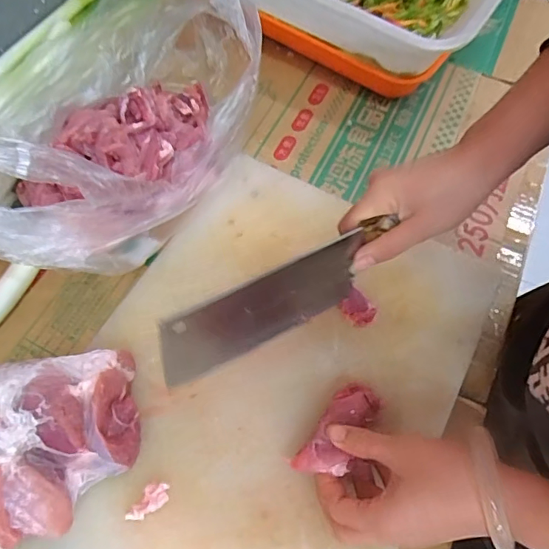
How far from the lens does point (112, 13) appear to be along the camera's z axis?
19.23 inches

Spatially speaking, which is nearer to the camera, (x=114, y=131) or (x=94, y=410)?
(x=94, y=410)

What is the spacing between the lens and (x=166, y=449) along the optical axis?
1.301 ft

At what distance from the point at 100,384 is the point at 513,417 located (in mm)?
348

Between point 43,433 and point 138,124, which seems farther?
point 138,124

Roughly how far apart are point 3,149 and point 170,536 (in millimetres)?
328

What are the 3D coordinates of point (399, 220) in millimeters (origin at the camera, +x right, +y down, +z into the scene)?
(96, -42, 378)

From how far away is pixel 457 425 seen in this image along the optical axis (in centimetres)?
42.5

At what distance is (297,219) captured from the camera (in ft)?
1.712

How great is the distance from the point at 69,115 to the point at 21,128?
0.163 ft

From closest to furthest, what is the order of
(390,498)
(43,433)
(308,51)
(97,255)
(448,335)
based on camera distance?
(390,498), (43,433), (97,255), (448,335), (308,51)

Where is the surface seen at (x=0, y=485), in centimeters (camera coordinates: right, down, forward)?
(-19.6, 15.1, 32.5)

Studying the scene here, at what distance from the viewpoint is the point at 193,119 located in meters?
0.571

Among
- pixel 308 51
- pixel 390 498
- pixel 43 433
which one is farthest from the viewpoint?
pixel 308 51

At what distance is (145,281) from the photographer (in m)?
0.467

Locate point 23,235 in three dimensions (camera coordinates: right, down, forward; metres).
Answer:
(-0.212, -0.033, 0.385)

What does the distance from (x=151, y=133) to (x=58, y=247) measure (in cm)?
15.5

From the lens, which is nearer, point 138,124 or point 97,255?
point 97,255

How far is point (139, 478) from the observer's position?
383mm

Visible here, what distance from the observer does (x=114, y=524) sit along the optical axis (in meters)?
0.363

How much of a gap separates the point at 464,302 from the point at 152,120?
35.8cm

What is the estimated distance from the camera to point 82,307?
470 mm

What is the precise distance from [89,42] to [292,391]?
40.4 centimetres
